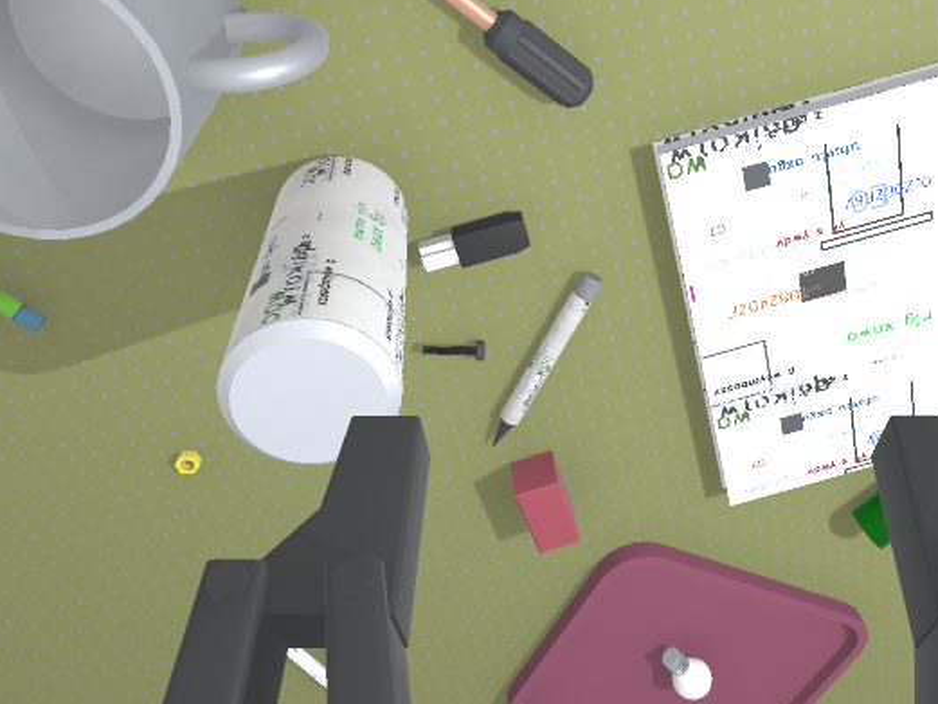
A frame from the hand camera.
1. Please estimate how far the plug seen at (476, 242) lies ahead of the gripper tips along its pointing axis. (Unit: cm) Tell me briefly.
19 cm ahead.
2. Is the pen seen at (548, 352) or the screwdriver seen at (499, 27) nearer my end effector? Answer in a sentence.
The screwdriver — that one's closer.
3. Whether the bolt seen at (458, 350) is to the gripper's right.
no
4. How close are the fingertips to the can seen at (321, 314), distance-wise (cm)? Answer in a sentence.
Distance is 16 cm.
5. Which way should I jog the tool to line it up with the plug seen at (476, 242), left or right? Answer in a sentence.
Pretty sure it's left.
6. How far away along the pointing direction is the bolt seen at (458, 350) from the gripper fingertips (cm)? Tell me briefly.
Still 18 cm.
